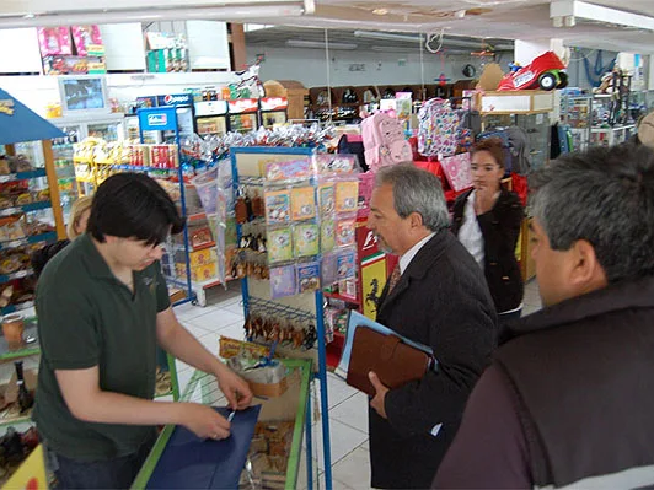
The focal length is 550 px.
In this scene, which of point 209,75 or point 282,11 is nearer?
point 282,11

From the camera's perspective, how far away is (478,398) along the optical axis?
0.98 metres

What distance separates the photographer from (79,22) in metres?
3.41

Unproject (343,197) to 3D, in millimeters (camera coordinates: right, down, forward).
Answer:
(78, -224, 2592)

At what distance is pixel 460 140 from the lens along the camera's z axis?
5423 mm

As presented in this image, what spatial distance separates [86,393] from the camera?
59.3 inches

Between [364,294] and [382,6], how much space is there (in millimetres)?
2159

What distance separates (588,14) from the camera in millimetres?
4417

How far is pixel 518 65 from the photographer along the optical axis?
23.5 feet

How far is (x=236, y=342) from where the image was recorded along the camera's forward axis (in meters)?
2.47

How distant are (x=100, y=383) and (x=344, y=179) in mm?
1397

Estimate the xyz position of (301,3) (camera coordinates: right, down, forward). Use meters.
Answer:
(-0.15, -1.45, 3.32)

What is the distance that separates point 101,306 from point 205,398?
90 cm

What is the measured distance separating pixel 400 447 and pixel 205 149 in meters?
4.17

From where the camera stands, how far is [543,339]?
967mm

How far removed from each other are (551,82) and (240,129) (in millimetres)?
4109

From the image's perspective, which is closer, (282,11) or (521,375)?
(521,375)

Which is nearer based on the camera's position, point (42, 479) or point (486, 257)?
point (42, 479)

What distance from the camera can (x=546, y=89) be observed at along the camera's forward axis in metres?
6.23

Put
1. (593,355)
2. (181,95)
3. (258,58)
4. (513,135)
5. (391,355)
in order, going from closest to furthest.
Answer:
1. (593,355)
2. (391,355)
3. (513,135)
4. (181,95)
5. (258,58)

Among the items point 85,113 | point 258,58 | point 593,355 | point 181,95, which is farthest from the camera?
point 258,58

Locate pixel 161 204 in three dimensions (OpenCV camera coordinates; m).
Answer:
(-0.46, -0.11, 1.55)

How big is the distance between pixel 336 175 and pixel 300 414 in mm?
1111
